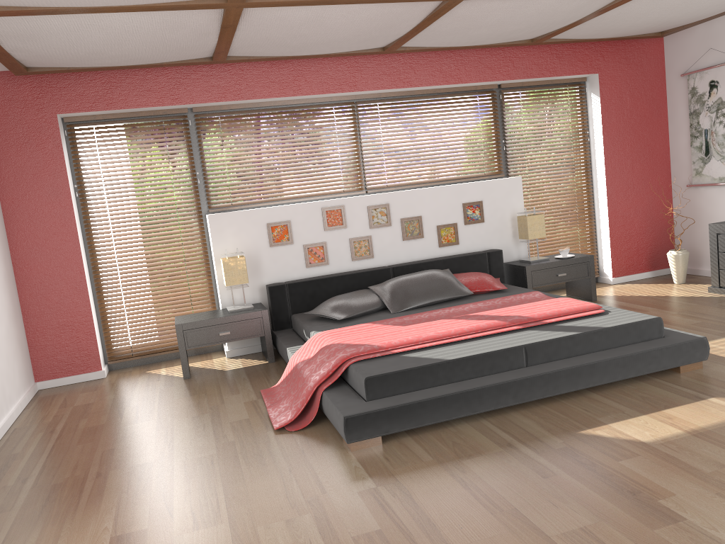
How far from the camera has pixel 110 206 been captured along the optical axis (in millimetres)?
5153

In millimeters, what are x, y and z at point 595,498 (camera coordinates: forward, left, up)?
(2367, -877, -853)

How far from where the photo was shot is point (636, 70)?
627 centimetres

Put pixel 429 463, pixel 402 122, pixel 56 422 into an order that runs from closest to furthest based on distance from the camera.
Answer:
1. pixel 429 463
2. pixel 56 422
3. pixel 402 122

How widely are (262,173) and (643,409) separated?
144 inches

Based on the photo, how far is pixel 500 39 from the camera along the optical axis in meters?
5.18

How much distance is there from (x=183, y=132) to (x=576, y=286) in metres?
3.81

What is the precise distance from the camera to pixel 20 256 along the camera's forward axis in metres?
4.84

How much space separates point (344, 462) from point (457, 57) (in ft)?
13.4

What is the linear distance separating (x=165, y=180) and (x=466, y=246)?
2.73 m

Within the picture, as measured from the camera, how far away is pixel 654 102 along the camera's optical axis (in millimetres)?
6367

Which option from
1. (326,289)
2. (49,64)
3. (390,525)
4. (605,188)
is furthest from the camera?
(605,188)

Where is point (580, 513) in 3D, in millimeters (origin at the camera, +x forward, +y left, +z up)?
(2278, -793, -875)

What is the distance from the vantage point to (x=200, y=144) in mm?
5322

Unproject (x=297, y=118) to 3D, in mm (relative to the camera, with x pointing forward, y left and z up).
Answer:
(5546, 572, 1354)

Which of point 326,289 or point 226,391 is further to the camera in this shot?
point 326,289

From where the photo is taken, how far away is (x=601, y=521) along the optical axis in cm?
221

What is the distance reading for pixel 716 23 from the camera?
225 inches

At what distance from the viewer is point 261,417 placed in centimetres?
370

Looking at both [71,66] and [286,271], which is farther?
[286,271]

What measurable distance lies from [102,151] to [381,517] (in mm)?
4018

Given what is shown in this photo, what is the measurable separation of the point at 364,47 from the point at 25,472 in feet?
12.4

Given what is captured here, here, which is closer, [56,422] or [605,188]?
[56,422]
